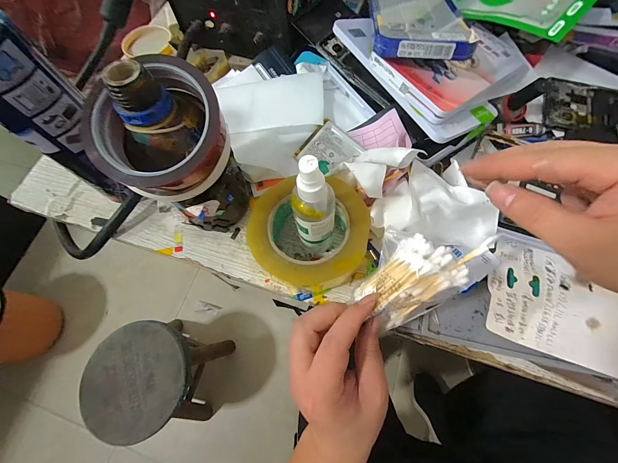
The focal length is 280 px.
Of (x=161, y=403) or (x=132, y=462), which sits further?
(x=132, y=462)

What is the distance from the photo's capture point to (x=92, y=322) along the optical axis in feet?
4.015

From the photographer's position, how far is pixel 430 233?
296 millimetres

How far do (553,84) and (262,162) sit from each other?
1.209 ft

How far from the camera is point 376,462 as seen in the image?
395 millimetres

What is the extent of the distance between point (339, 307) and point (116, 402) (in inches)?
29.26

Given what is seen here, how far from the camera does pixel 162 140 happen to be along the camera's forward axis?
0.697ft

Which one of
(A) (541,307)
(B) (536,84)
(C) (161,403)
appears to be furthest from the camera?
(C) (161,403)

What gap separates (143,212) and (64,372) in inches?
41.33

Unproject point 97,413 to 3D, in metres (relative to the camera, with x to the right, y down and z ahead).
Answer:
(-0.506, 0.437, 0.674)

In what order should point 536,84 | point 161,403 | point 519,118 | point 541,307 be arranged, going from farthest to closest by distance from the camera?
point 161,403 > point 519,118 > point 536,84 > point 541,307

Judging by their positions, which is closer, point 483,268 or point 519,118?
point 483,268

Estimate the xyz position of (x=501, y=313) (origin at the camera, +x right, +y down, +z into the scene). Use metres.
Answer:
(0.184, 0.079, 0.269)

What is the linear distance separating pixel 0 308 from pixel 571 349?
1.364 metres

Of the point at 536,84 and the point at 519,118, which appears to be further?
the point at 519,118

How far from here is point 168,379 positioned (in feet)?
2.269

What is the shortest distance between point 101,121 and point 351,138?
0.810 ft

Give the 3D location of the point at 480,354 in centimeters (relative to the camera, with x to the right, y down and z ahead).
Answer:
(16.7, 12.0, 27.4)

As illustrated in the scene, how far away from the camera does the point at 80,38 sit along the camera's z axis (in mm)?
546

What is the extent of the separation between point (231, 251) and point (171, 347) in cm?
54.1

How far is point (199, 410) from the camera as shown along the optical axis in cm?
87.1

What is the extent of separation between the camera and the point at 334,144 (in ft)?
1.126

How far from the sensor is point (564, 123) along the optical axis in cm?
32.7
